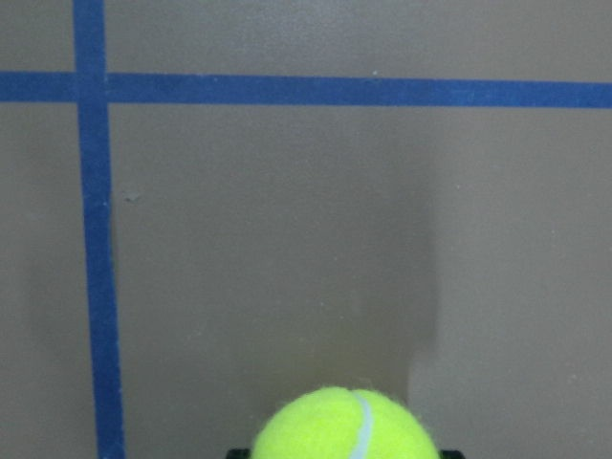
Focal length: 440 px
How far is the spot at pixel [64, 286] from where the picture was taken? I'd estimate 15.8 cm.
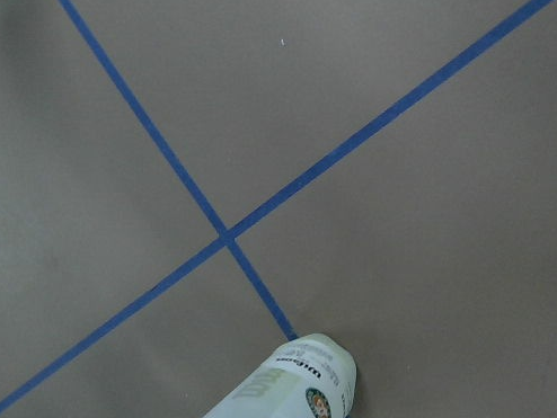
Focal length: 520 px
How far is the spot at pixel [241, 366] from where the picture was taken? I'd estimate 47.3 cm.
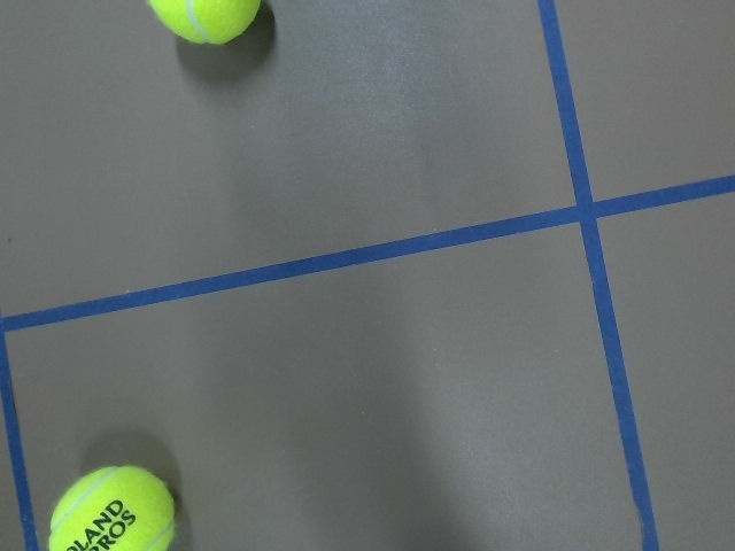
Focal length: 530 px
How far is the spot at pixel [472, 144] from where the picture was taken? I'd estimate 33.8 cm.
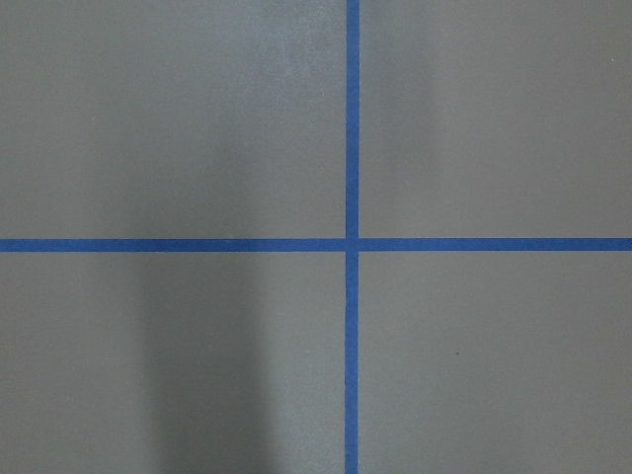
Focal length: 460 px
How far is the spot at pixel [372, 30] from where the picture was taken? I'd estimate 35.1 cm.
